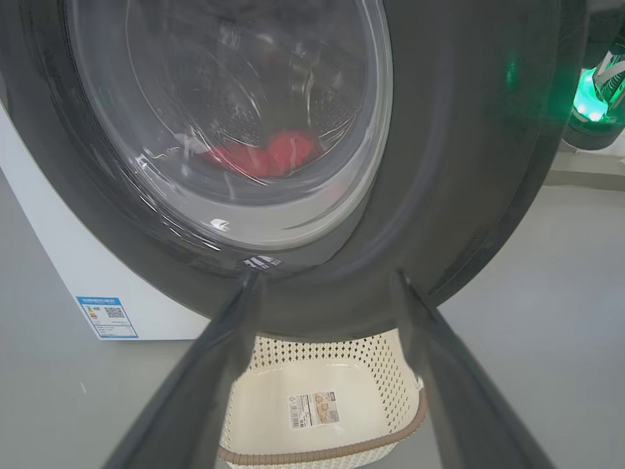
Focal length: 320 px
Query: Can you measure point (571, 266) to point (160, 307)? Answer in inches. Digits only.
Result: 41.9
Query: Can you measure point (135, 308) to point (496, 276)? Answer in inches. Digits only.
Result: 33.0
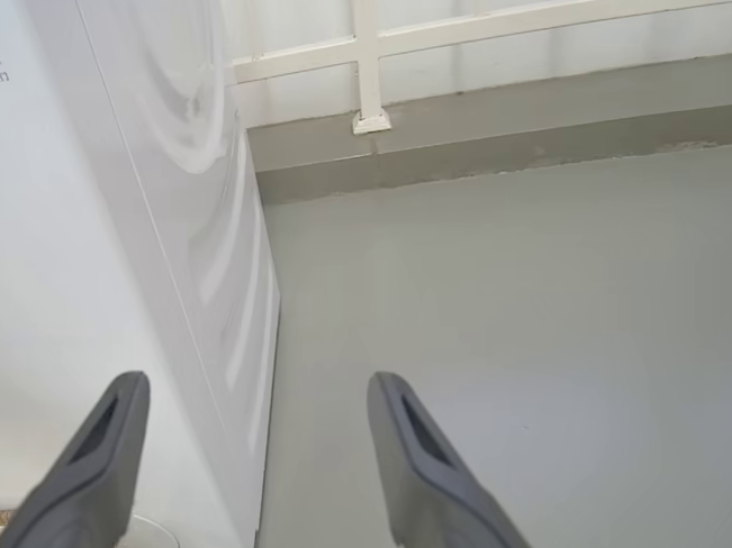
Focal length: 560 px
Query: Can you measure point (484, 185) to point (567, 106)? Answer in inches. Digits only.
Result: 9.3
Query: Can you measure point (390, 81) to point (649, 67)? Answer in inches. Digits only.
Result: 20.4
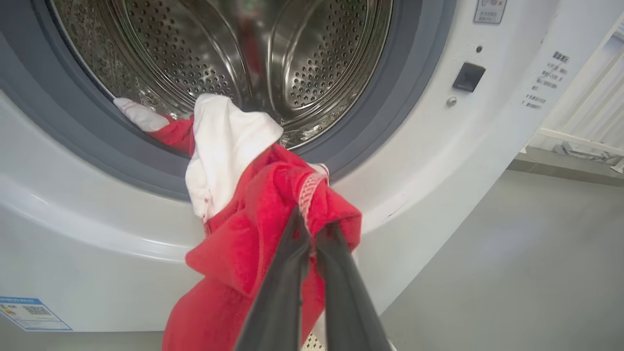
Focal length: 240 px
Query: Can you measure point (48, 170) to point (136, 114)? Answer in inches. Digits only.
Result: 3.5
Query: Can you measure point (509, 337) to point (497, 203)? Answer in inches. Digits only.
Result: 26.4
